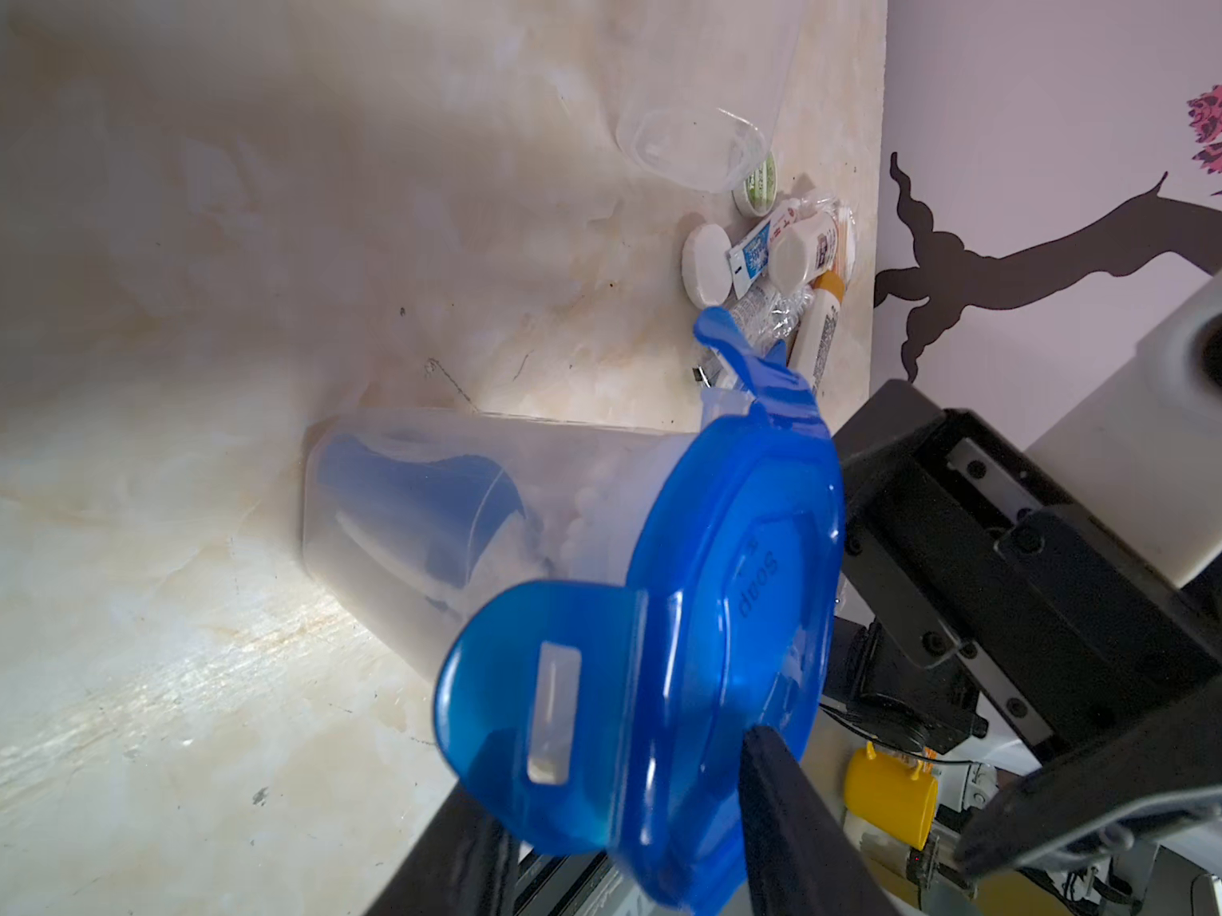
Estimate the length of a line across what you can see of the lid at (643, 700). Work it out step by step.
True size ≈ 8.2 cm
Edges: (534, 846), (833, 448)
Size in pixels = sqrt((833 - 534)^2 + (846 - 448)^2) = 498 px
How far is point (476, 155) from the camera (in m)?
0.20
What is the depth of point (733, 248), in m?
0.33
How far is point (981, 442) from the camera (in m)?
0.19
